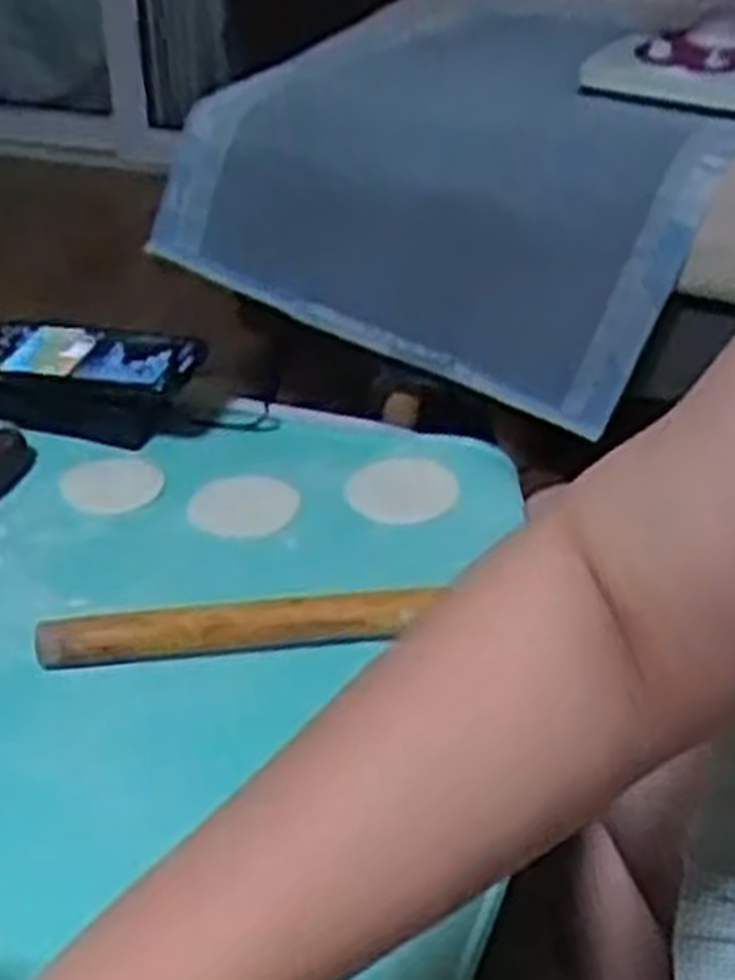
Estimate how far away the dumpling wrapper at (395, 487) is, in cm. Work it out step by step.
Edges: (344, 491), (460, 491)
True span ≈ 7.7 cm
Apparent span = 460 − 344 = 116 px
Focal length ≈ 1250 px
Depth = focal length × true span / apparent span = 1250 × 7.7 / 116 = 83.0 cm
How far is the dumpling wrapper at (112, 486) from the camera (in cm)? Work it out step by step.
Edges: (59, 485), (164, 485)
True span ≈ 7.1 cm
Apparent span = 164 − 59 = 105 px
Depth = focal length × true span / apparent span = 1250 × 7.1 / 105 = 84.5 cm
